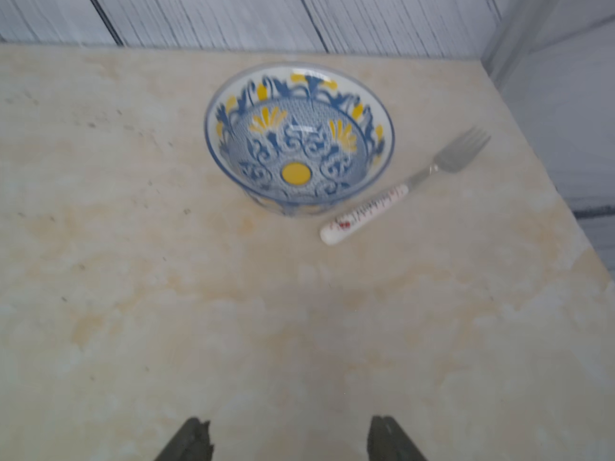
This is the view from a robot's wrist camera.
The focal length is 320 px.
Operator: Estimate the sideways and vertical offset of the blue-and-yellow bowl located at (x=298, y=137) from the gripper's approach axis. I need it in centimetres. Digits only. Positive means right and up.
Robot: 0.3, 4.4
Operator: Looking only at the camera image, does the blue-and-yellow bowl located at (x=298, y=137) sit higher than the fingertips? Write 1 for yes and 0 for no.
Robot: 1
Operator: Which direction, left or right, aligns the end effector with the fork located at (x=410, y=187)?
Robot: right
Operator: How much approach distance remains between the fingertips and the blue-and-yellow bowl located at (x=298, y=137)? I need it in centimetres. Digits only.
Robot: 17.8
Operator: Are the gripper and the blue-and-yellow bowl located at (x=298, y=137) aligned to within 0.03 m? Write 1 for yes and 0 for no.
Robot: 0
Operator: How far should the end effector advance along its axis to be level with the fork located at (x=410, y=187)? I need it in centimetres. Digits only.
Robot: 17.4
